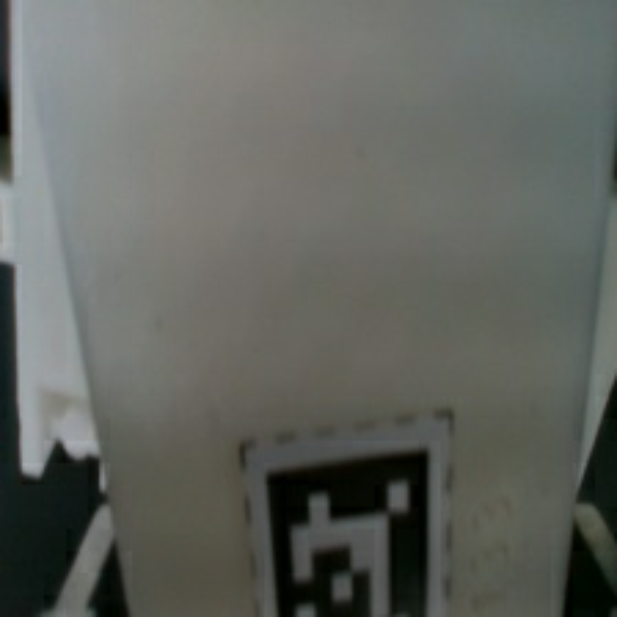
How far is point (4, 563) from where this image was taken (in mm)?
250

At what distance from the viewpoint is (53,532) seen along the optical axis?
0.817 feet
